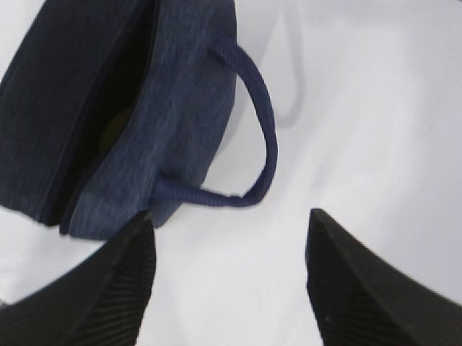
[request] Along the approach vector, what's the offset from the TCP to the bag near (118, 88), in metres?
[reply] 0.160 metres.
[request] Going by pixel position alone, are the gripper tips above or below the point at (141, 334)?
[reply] Above.
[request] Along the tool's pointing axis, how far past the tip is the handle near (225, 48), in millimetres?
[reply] 150 millimetres.
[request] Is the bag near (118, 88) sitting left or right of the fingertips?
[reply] Left.
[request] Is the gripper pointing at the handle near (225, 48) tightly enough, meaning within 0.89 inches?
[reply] No.
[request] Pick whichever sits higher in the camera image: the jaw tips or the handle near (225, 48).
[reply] The handle near (225, 48).
